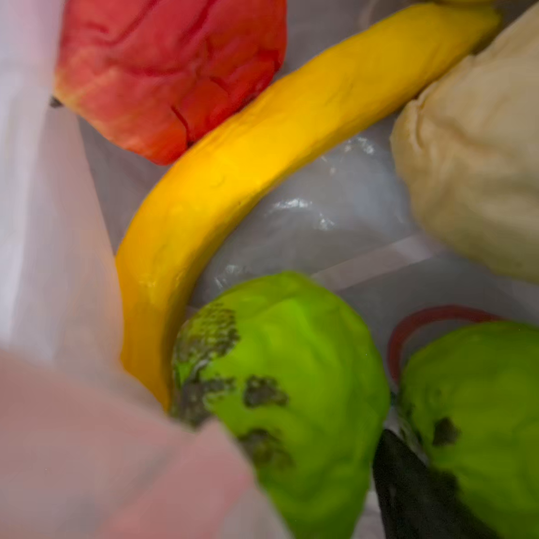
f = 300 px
Operator: Seen by the camera, which item is not farther left, the bumpy green fruit near column 280, row 367 or the red fruit near column 163, row 66?
Robot: The bumpy green fruit
Operator: Sweeping the red fruit near column 163, row 66 away from the bumpy green fruit near column 280, row 367 means moving it which way in the image, left or right?
Robot: Left
